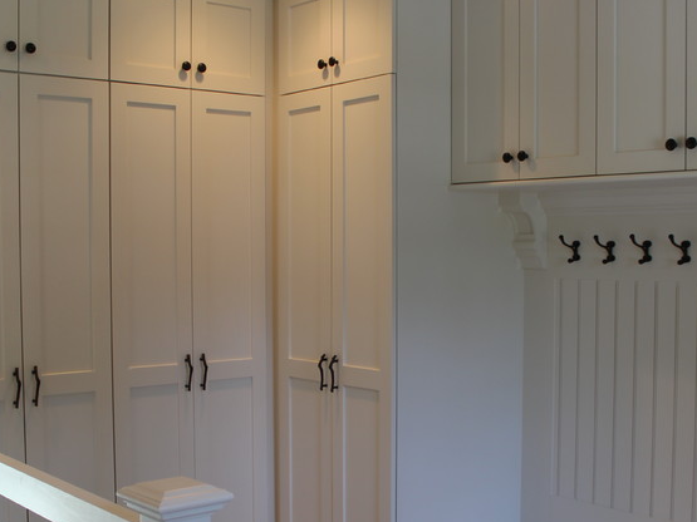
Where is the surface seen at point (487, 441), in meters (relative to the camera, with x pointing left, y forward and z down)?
(-0.46, 3.24, 0.60)

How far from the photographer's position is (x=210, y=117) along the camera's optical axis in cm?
327

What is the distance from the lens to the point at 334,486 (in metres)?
3.20

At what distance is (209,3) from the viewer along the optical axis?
3263 mm

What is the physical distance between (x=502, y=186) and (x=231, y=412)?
1.19 meters

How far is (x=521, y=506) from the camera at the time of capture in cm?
334

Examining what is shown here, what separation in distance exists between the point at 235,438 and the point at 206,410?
0.50 feet

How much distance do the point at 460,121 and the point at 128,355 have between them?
4.20ft

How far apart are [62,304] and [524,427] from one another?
5.15ft

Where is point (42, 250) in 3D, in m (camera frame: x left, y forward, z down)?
(0.92, 2.94, -0.03)

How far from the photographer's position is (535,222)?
10.5 ft

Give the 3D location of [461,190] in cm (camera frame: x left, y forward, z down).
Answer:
(-36, 313, -22)

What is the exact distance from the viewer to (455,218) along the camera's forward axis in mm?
3140

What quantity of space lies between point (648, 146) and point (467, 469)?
3.93ft

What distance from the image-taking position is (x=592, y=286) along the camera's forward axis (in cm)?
313

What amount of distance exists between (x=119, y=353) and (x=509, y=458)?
1.34 meters

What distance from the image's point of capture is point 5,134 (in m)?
2.87

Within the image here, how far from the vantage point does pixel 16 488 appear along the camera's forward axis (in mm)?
2160
